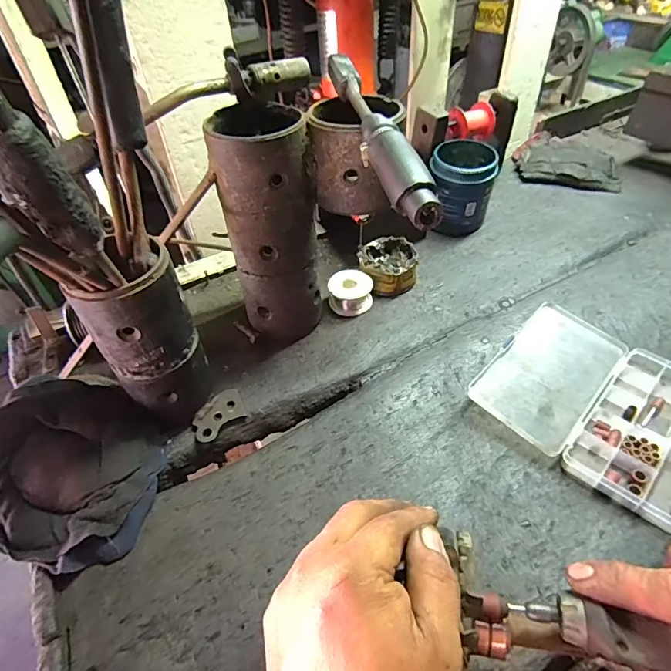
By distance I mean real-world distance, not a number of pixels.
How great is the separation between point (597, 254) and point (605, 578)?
495mm

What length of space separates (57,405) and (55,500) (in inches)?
3.23

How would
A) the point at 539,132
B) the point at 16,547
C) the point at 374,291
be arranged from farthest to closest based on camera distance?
the point at 539,132 > the point at 374,291 > the point at 16,547

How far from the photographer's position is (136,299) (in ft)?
1.074

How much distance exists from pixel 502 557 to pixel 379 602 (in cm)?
18.5

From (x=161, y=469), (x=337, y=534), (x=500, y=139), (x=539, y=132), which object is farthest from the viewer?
(x=539, y=132)

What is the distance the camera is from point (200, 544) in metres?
0.365

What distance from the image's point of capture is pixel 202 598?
1.109ft

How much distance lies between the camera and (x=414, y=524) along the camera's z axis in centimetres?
26.0

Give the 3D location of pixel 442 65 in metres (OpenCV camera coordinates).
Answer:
(0.272, -0.688, 1.118)

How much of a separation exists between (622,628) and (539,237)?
528mm

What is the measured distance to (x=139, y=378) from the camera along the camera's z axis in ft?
1.245

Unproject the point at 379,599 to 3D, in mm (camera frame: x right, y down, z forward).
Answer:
(21, 128, 212)

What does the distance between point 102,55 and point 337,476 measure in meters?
0.363

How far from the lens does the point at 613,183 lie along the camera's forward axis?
0.745m

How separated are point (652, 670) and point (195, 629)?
286 millimetres

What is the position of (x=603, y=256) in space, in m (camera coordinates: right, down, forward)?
(0.370, -0.109, 0.607)

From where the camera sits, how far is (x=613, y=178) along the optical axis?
0.756 m

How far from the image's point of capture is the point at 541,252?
24.14 inches

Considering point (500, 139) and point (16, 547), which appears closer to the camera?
point (16, 547)

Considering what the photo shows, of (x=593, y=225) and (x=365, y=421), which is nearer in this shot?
(x=365, y=421)

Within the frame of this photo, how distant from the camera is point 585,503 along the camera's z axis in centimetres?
37.7

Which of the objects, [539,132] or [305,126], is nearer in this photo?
[305,126]
